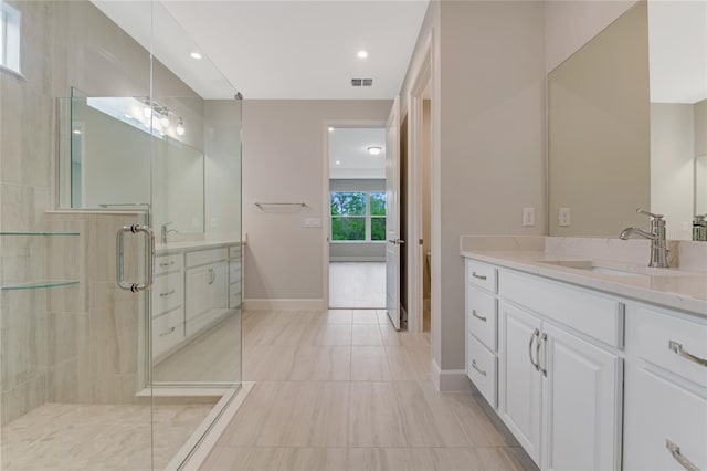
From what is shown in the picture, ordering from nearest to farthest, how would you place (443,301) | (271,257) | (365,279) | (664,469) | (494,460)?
(664,469)
(494,460)
(443,301)
(271,257)
(365,279)

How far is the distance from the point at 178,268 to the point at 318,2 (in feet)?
6.74

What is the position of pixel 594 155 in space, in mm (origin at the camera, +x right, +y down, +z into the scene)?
(1272, -422, 1683)

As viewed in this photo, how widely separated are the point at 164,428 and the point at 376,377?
1239 mm

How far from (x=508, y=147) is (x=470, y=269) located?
0.81 meters

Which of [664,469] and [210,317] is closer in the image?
[664,469]

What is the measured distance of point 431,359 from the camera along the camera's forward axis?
90.0 inches

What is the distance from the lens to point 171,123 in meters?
2.04

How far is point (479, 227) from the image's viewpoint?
200cm

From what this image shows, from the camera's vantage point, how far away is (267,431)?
5.18 feet

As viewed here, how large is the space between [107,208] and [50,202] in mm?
235

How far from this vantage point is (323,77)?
134 inches

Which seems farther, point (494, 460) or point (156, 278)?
point (156, 278)

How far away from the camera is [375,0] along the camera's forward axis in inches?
88.9

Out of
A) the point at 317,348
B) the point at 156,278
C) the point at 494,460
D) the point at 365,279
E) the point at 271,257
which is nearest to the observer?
the point at 494,460

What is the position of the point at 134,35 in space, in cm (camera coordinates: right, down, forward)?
(-126, -114, 183)

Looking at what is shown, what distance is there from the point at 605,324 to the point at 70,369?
227 cm

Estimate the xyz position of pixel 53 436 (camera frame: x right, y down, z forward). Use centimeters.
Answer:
(-130, 87, 139)

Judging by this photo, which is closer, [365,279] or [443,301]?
[443,301]

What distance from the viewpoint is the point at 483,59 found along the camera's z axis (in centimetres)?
198

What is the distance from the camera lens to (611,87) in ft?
5.09

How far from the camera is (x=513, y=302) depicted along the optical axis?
1396 millimetres

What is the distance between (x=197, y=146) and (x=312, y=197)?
186cm
